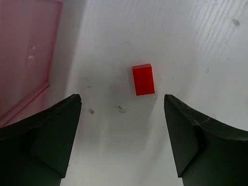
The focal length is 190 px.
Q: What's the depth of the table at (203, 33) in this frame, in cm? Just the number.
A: 14.9
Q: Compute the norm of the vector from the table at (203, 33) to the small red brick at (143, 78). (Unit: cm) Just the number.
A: 6.0
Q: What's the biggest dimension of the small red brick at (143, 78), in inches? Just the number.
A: 1.0
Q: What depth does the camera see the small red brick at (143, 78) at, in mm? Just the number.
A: 155
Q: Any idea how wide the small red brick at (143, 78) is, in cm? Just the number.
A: 1.6
